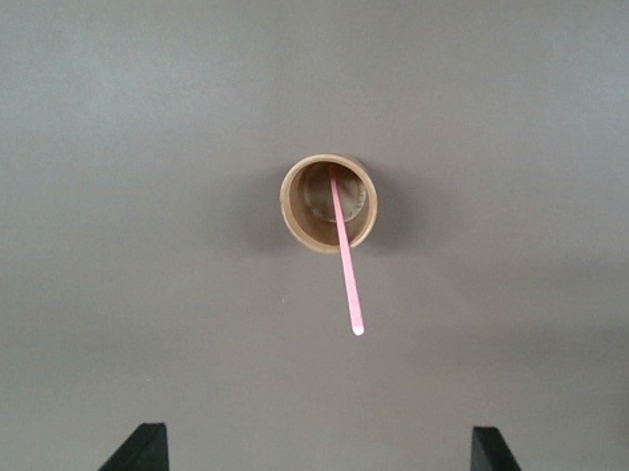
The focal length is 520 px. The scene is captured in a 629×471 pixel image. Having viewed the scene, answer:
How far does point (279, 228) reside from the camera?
0.561 meters

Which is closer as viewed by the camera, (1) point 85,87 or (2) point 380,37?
(2) point 380,37

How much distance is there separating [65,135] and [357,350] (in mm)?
388

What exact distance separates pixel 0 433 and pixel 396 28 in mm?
646

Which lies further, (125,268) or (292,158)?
(125,268)

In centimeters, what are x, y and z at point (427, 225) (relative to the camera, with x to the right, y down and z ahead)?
(12.1, -1.1, 54.4)

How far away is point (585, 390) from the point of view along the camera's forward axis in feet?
1.832

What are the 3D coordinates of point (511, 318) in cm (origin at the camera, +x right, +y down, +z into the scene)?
(21.8, 9.2, 55.3)

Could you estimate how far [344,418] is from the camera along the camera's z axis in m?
0.592

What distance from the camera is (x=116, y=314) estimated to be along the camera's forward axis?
59.6 centimetres

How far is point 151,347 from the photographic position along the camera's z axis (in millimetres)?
599

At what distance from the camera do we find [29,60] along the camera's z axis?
555mm

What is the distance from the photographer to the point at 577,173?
51.9cm

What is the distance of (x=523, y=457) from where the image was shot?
58.0cm

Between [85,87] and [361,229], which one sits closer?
[361,229]

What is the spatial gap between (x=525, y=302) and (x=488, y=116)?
20.6cm

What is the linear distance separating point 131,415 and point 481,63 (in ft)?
1.817

